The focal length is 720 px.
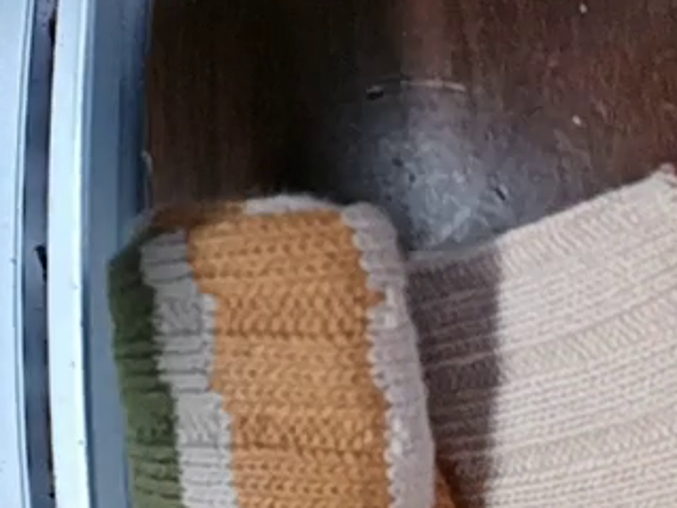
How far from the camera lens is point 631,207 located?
0.086 metres

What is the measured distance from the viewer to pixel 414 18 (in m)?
0.102

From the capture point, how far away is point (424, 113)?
10.0 centimetres

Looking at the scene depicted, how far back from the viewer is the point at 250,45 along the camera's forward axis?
0.113m

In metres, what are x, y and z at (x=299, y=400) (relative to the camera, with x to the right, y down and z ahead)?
(-0.004, 0.015, 0.072)

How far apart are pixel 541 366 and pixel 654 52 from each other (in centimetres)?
4.4

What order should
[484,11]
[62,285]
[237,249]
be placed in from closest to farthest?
[237,249] < [484,11] < [62,285]

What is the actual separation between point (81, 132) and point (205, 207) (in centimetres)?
6.2

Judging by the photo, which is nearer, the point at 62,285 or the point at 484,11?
the point at 484,11

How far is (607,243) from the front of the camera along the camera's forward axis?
0.285ft

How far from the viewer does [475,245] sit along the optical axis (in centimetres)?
9.5

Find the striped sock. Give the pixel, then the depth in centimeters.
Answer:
(592, 449), 8.4 centimeters

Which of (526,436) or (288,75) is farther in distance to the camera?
(288,75)

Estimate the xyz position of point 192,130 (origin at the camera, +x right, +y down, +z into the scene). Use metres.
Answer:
(-0.024, -0.020, 0.117)

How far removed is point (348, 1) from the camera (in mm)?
106

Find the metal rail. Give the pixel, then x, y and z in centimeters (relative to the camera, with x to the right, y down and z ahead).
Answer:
[7,281], at (-6.6, 0.6, 13.4)

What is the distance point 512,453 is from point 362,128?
0.163 ft

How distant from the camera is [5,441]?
13.1 centimetres

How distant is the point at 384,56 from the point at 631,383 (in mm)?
57
